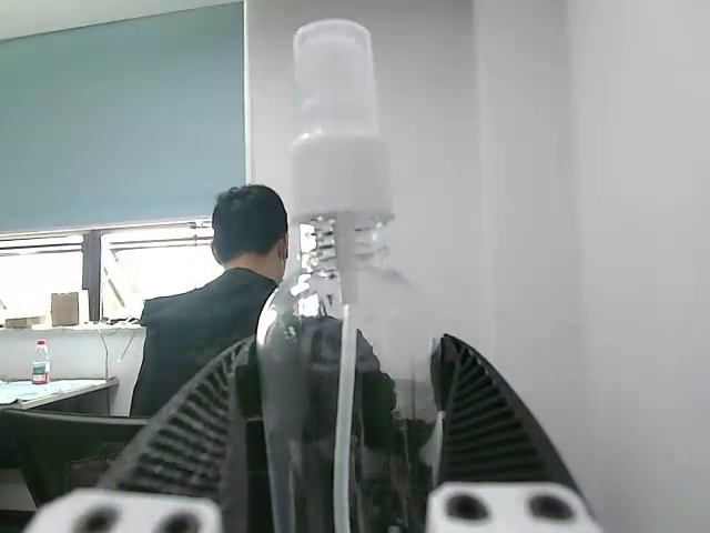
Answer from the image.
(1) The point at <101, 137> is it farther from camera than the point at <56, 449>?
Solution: yes
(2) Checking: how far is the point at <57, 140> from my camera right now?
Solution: 2.32 meters
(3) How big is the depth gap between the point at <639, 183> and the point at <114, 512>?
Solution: 1.02 meters
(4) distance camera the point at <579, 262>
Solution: 1.48 meters
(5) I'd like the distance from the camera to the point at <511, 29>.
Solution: 1.51 meters
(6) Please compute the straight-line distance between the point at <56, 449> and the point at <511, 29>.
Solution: 1.54 meters
